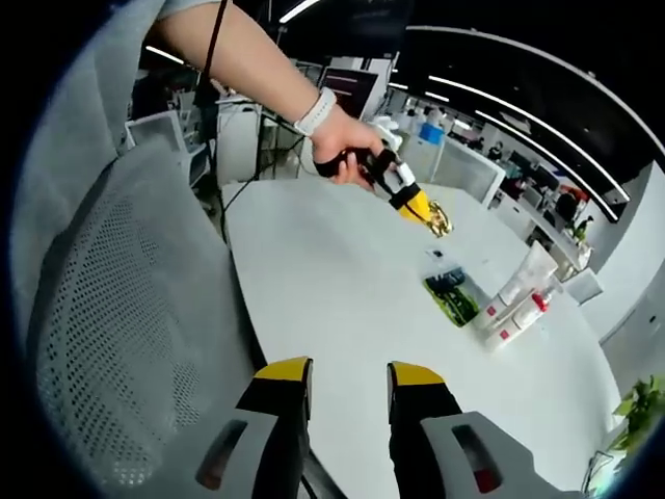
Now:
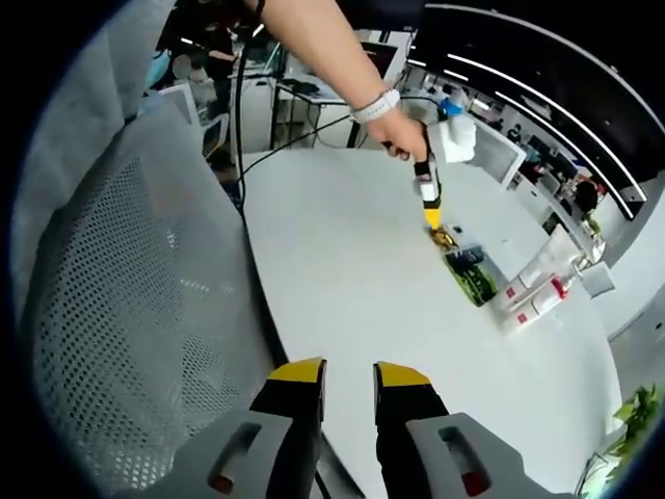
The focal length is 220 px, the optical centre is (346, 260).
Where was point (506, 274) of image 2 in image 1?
[488, 293]
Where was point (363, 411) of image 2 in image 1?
[350, 431]
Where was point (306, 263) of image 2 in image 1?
[290, 293]
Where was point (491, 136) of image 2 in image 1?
[469, 155]
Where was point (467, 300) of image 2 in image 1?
[448, 322]
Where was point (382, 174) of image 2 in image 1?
[363, 202]
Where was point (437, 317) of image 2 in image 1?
[419, 340]
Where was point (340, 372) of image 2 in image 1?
[326, 396]
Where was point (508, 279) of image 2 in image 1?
[490, 297]
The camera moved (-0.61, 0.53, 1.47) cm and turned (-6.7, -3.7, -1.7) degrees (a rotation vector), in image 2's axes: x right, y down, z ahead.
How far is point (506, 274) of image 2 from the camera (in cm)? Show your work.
In image 1: (488, 293)
Lens distortion: too large to triangulate
Depth ~ 39.6 cm
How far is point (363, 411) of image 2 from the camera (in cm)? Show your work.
In image 1: (350, 431)
Lens distortion: too large to triangulate
Depth ~ 18.7 cm
